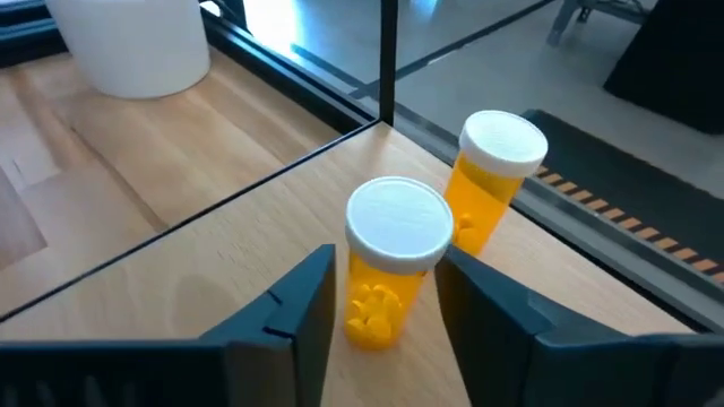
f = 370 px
the white cap at column 385, row 266 sideways distance from gripper = Left by 0.5 centimetres
range to the white cap at column 385, row 266 = 8.4 centimetres
up-down alignment to the white cap at column 385, row 266, tool frame = Up by 1.4 centimetres
